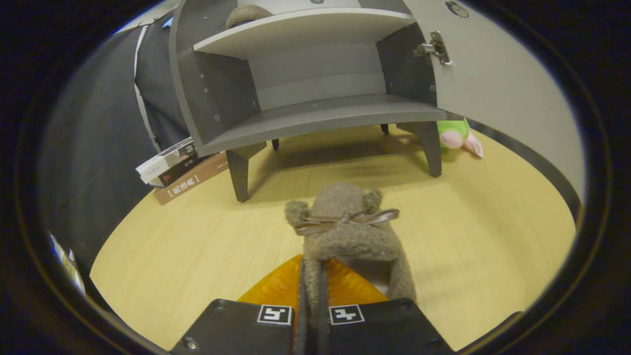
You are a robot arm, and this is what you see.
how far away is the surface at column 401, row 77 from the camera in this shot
306 mm
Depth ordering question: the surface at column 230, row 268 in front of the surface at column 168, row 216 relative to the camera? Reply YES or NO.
YES
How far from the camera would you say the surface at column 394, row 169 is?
303 mm
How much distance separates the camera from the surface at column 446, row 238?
160 mm
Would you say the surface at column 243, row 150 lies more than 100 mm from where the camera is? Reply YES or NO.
YES
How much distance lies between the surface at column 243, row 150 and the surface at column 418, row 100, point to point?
312 mm
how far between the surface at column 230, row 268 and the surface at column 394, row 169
300 mm
